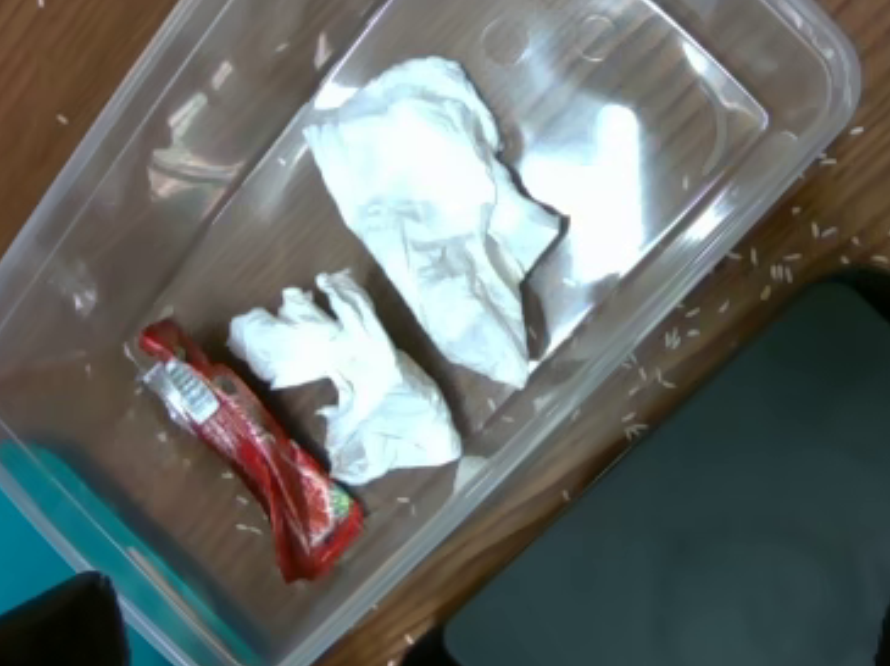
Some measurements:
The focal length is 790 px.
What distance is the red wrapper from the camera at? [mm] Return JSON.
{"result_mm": 366}
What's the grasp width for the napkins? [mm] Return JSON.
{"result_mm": 66}
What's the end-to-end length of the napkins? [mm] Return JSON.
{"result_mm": 123}
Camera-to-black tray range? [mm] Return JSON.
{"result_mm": 337}
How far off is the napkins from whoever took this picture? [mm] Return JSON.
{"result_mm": 328}
